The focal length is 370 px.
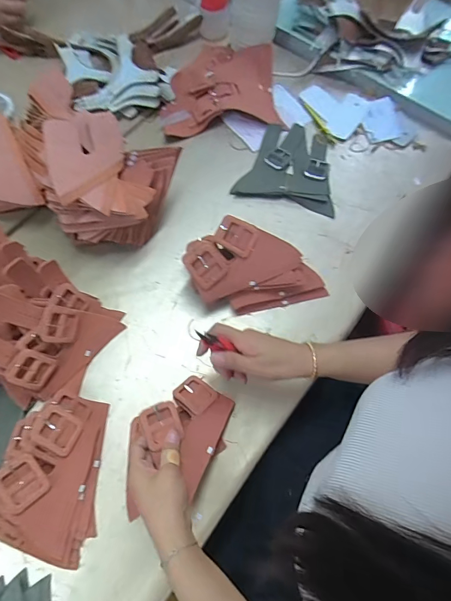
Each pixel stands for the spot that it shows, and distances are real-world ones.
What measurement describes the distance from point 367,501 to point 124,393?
0.35 metres

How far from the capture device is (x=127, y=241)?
58.4 cm

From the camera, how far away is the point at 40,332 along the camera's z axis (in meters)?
0.46

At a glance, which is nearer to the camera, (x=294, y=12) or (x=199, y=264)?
(x=199, y=264)

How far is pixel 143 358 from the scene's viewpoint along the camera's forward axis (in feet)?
1.76

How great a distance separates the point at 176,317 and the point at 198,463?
212mm

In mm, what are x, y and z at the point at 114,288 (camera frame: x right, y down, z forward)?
(-174, -18, 573)

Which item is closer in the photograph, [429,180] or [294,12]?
[429,180]

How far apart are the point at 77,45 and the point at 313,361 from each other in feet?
2.52

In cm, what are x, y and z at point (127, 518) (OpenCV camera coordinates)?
(-12.4, 27.4, 45.4)

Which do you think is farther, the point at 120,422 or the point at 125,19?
the point at 125,19

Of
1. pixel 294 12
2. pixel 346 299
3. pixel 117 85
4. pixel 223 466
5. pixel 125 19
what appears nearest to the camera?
pixel 223 466

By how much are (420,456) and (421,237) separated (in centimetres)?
56.2

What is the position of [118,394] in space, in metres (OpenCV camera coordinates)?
(-0.152, 0.132, 0.511)

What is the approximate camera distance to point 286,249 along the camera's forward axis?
0.56 metres

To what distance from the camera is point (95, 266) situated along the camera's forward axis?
590 mm

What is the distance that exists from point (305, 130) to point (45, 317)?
22.59 inches

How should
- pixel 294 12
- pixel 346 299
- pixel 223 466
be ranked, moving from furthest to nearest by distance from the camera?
pixel 294 12 → pixel 346 299 → pixel 223 466

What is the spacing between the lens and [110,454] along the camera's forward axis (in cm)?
48.8

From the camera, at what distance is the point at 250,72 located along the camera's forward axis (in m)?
0.73

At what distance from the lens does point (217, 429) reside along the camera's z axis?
47.9 centimetres

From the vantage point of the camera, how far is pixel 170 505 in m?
0.38

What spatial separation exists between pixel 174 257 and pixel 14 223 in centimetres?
28.7
